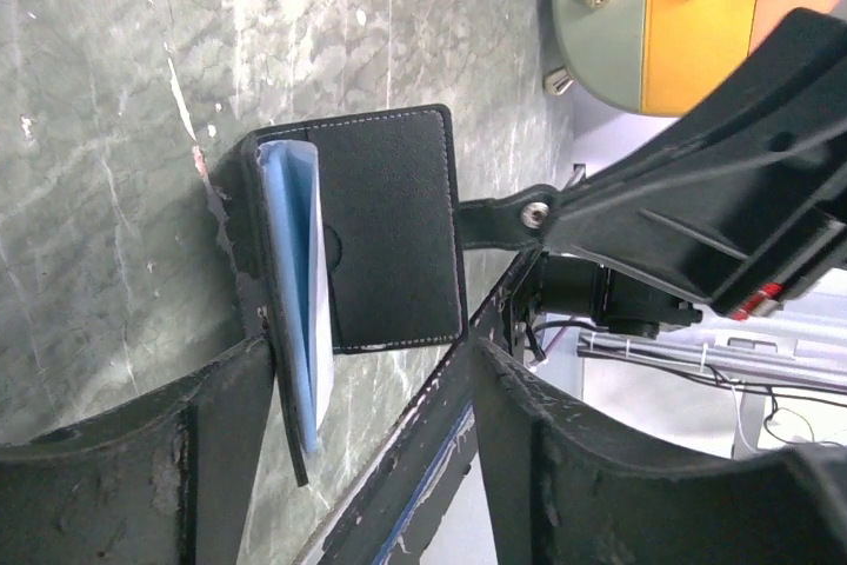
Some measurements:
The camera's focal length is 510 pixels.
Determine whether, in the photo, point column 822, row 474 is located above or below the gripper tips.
Below

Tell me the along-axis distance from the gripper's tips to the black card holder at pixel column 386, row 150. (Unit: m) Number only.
0.064

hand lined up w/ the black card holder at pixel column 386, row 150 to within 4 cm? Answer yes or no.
Yes

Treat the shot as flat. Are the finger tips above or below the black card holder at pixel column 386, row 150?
Below

